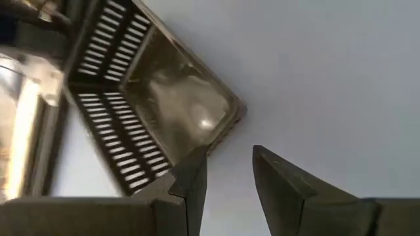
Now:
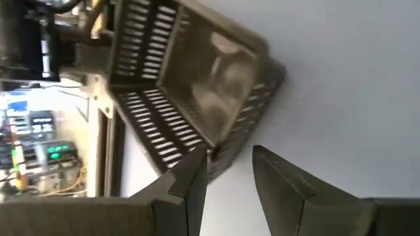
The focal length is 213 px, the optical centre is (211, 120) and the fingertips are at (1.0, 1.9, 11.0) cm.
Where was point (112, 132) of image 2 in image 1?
[52, 119]
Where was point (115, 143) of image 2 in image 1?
[53, 134]
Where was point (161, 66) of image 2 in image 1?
[127, 70]
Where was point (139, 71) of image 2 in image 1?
[103, 72]
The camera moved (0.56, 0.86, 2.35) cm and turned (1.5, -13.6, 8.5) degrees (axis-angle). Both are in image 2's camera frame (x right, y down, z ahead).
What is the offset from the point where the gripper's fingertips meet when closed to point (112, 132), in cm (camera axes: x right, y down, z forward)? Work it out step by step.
In image 1: (52, 119)
Lens distortion: small
With the camera's turn undone = (52, 119) rotated by (-1.5, 13.6, -8.5) degrees = (121, 141)
Disparity in x = 121 − 112 = 9 px, too small to triangulate
Estimated depth ≈ 31.9 cm
Right of the camera ≈ -15.0 cm
Down from the camera ≈ 1.8 cm
From the fingertips = (right, down, depth) − fingertips = (-15.0, 1.8, 31.9) − (1.0, 1.9, 11.0) = (-16.0, -0.1, 20.9) cm
Between the fingers? no
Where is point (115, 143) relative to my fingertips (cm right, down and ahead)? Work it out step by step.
In image 1: (53, 134)
Lens distortion: small, but the shift is too small to rely on once the turn is undone
Estimated depth ≈ 32.5 cm
Right of the camera ≈ -14.8 cm
Down from the camera ≈ 3.6 cm
From the fingertips = (right, down, depth) − fingertips = (-14.8, 3.6, 32.5) − (1.0, 1.9, 11.0) = (-15.8, 1.7, 21.5) cm
Between the fingers? no
